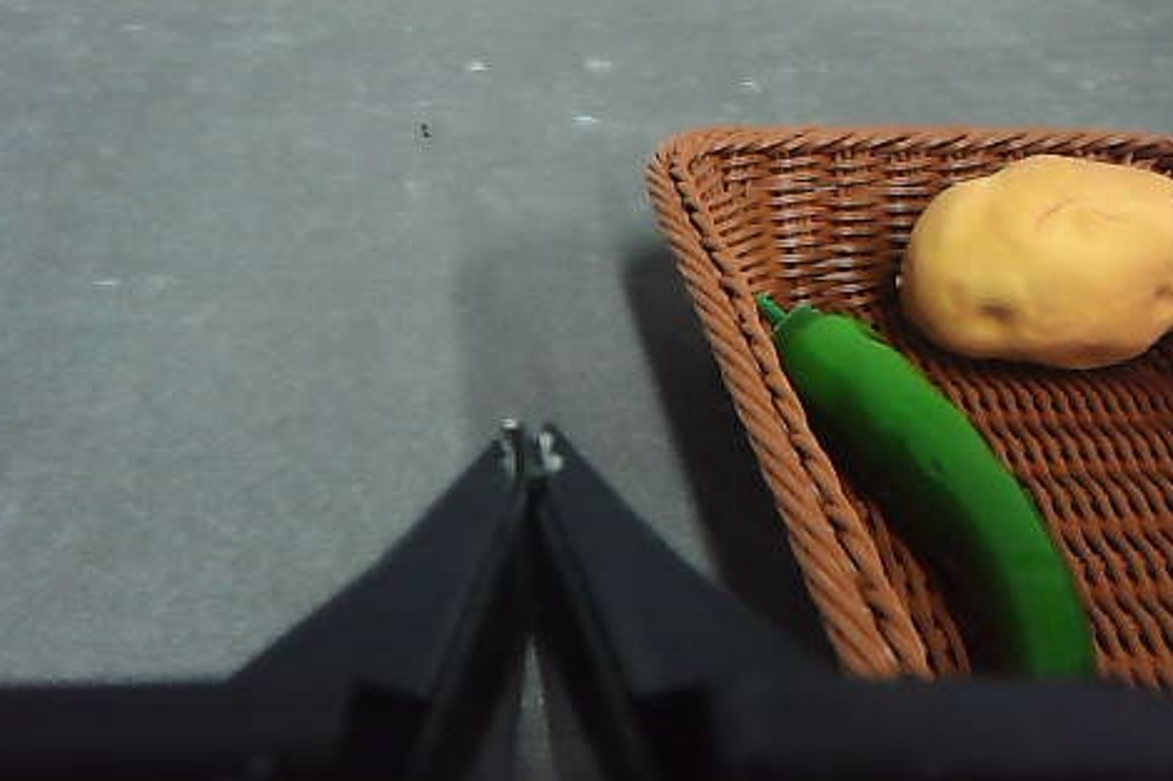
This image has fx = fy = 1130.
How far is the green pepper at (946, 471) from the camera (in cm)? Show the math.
Physical size ≈ 3.2 cm
Endpoints: (883, 513), (987, 444)
Size in the image = √((987 - 883)² + (513 - 444)²) = 125 px
Depth = focal length × physical size / size in the image = 1130 × 3.2 / 125 = 28.9 cm
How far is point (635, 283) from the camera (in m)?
0.413
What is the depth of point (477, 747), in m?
0.093
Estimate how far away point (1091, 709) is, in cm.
5.5
